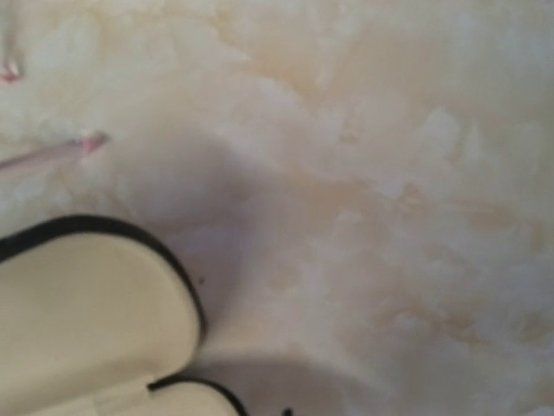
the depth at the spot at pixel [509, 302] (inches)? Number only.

5.3

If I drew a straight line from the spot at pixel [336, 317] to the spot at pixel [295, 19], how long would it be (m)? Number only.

0.104

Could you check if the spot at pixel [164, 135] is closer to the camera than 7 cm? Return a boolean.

False

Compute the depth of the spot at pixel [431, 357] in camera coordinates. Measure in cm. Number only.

13.2

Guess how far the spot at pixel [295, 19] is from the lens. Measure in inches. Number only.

6.0

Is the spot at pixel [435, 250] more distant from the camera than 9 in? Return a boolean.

False

